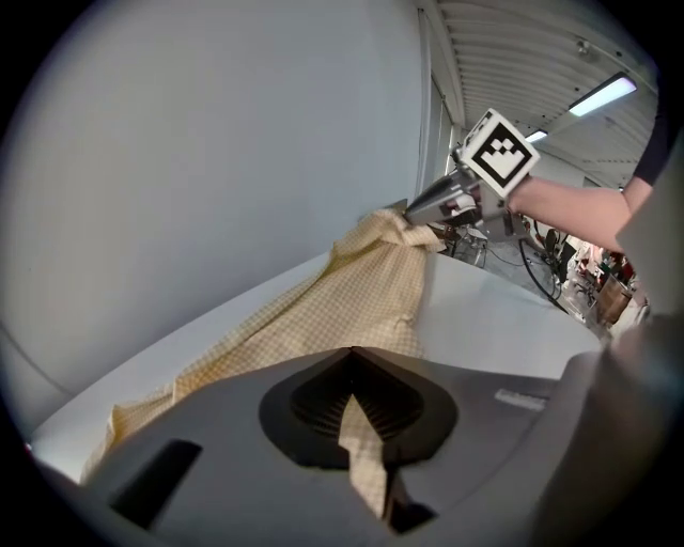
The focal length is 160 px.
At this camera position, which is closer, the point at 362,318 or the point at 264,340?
the point at 264,340

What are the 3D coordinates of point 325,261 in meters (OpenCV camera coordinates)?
(-0.042, -0.022, 0.323)

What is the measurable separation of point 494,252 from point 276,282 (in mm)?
3588

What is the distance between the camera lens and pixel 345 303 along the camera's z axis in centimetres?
20.3

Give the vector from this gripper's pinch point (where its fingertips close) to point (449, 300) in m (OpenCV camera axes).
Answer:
(0.152, -0.009, 0.115)

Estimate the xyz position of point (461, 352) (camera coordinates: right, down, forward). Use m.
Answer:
(0.131, 0.091, 0.151)

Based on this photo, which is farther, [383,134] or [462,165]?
[383,134]

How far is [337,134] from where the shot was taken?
15.87 inches

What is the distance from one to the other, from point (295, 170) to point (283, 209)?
10.4 cm

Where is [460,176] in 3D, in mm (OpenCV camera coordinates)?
(156, -131, 175)

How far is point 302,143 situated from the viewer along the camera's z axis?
0.334 m

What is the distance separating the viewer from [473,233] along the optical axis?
6.999ft

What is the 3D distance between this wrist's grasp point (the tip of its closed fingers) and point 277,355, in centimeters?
9.3

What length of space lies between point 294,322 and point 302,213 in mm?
333

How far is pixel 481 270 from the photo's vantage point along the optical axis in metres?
0.283

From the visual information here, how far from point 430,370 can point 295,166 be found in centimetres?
44.7

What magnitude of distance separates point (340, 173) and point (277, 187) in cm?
23.9

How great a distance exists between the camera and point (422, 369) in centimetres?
7.0

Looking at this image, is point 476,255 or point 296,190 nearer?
point 296,190

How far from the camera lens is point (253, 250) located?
337 mm

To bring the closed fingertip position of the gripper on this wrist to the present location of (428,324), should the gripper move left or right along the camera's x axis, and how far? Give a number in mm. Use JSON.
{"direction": "right", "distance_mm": 100}

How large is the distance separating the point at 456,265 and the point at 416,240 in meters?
0.124

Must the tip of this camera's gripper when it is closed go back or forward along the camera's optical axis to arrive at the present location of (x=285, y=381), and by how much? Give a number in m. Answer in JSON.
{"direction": "back", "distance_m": 0.046}

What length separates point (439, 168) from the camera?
2.474 metres

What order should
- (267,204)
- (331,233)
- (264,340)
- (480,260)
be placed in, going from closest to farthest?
1. (264,340)
2. (267,204)
3. (331,233)
4. (480,260)

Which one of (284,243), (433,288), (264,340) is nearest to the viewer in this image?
(264,340)

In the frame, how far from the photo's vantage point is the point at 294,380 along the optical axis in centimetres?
6.6
